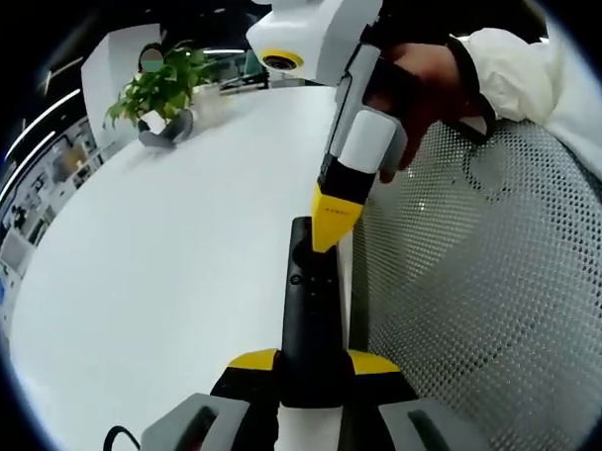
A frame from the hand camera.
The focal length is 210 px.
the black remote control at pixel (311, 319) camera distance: 11.0 centimeters.
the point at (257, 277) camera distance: 16.3 centimeters.
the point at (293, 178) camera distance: 26.6 centimeters.
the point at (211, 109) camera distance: 52.9 centimeters.
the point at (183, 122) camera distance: 48.4 centimeters.
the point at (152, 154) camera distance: 46.1 centimeters.
